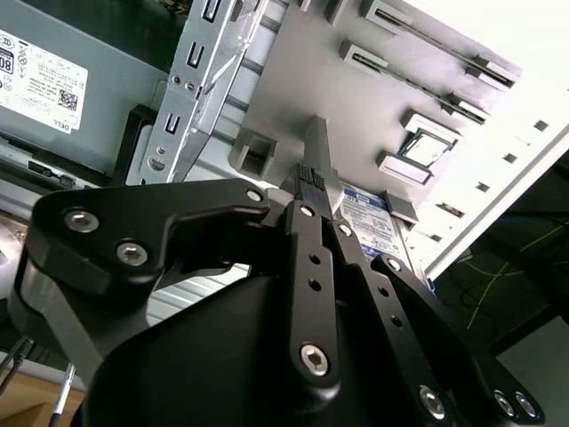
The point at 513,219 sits 131.9 centimeters from the camera.
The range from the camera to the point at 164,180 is 20.4 centimeters.
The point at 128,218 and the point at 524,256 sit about 167.1 centimeters from each other.
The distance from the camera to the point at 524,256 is 140.1 centimeters.
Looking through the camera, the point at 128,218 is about 8.0 centimeters away.
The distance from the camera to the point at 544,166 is 36.8 centimeters.
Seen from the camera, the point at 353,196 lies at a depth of 35.9 centimeters.
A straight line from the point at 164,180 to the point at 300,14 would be 19.8 centimeters long.
